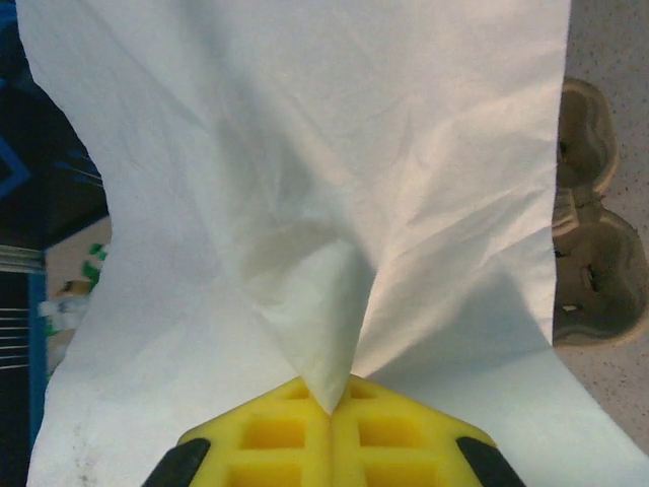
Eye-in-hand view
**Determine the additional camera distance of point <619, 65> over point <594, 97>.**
65mm.

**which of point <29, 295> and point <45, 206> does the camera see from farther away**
Point <29, 295>.

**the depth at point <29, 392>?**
752mm.

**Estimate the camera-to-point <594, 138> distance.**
302mm.

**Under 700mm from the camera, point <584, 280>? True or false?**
True.

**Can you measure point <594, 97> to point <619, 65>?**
108mm.

